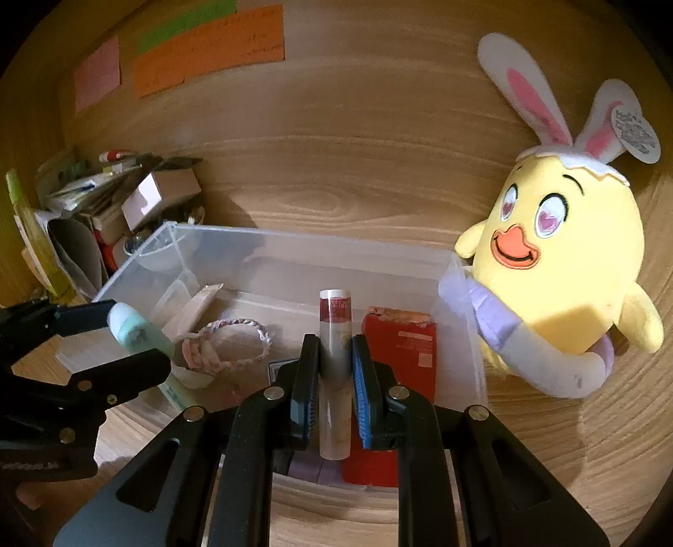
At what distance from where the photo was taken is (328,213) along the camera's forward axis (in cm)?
27.1

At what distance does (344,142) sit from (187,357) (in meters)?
0.222

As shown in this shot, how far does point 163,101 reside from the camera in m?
0.201

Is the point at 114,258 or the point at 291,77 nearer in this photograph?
the point at 291,77

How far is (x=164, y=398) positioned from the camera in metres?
0.160

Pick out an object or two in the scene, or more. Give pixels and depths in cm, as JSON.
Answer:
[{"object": "red-capped tube", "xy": [335, 366], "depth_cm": 11.1}]

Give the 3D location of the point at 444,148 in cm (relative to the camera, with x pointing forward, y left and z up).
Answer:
(19.9, -10.3, 11.9)

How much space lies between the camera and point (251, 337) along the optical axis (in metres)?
0.209

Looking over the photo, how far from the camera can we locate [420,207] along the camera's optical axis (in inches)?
9.61

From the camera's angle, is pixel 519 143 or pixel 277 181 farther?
pixel 277 181

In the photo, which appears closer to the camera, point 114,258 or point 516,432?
point 516,432

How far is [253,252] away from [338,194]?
107mm

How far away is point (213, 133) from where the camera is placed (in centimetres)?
22.8

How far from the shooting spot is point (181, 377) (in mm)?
154

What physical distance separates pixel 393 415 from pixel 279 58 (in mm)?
270

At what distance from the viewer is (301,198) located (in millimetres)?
265

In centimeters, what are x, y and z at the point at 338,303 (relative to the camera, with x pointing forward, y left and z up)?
(12.0, -0.3, -1.1)

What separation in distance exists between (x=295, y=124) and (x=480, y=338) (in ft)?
0.776
